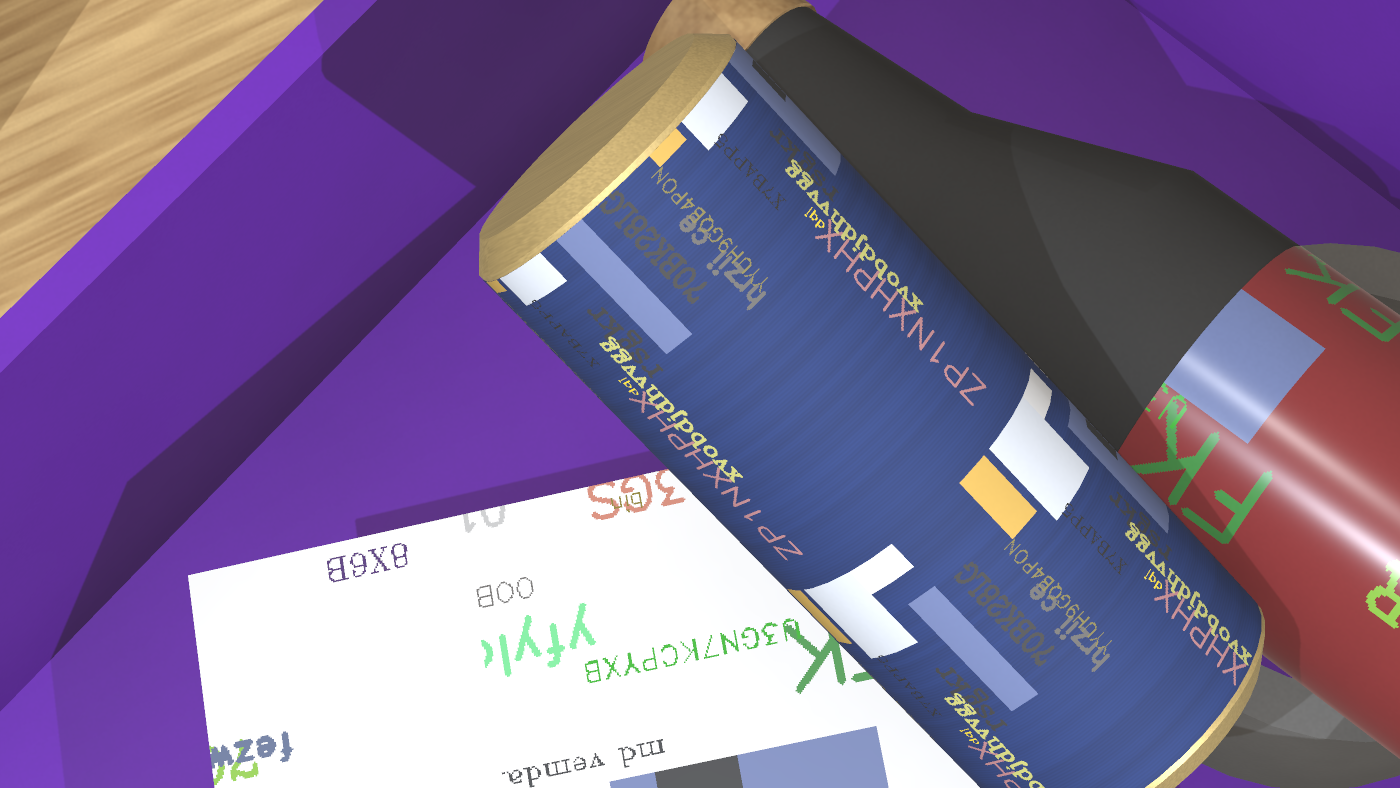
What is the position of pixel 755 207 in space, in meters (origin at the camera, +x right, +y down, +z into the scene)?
(0.008, -0.027, 0.409)

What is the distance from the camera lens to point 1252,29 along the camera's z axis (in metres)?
0.568

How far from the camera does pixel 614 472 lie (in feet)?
1.862

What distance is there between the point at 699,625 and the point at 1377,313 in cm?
12.6

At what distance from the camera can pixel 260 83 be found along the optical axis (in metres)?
0.468

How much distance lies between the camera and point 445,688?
48.8cm

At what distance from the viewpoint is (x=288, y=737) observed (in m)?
0.491

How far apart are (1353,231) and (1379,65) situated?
4.9cm

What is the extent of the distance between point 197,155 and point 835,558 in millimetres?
128

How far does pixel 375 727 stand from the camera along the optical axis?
489mm

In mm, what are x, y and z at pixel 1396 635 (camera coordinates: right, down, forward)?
(111, 38, 447)

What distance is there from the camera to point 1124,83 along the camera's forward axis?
59.2 centimetres

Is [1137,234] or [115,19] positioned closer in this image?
[1137,234]

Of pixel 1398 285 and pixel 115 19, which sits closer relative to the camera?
pixel 1398 285

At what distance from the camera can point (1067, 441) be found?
1.411 feet

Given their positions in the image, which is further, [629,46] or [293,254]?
[629,46]

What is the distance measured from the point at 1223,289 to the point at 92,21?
0.267m
